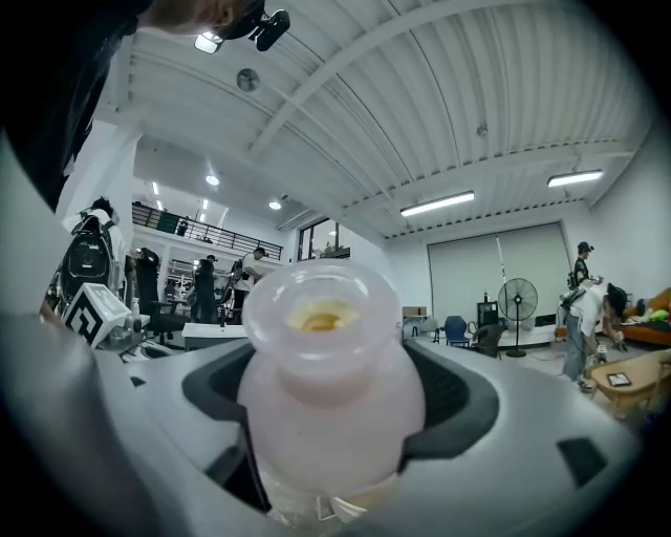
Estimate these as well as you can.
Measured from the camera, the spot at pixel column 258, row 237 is 7.45 metres away.
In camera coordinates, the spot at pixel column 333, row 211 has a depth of 2.70 metres.
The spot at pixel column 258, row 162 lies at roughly 1.62 metres from the camera.
